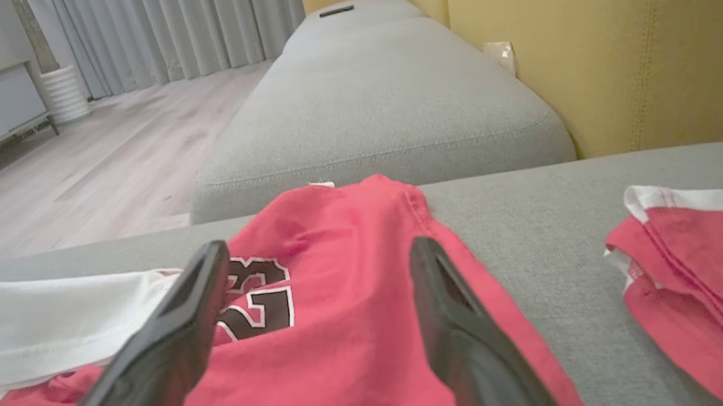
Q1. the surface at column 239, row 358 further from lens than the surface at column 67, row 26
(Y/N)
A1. N

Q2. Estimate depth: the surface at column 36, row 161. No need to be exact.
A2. 2.30 m

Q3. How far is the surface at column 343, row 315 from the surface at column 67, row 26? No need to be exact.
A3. 4.41 m

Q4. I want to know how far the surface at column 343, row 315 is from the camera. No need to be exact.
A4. 0.23 m

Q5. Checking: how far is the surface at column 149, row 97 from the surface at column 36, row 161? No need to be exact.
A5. 1.15 m

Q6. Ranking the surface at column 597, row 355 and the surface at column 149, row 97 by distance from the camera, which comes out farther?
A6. the surface at column 149, row 97

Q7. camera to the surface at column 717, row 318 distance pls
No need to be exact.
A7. 0.19 m

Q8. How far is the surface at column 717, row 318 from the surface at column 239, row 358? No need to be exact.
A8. 0.21 m

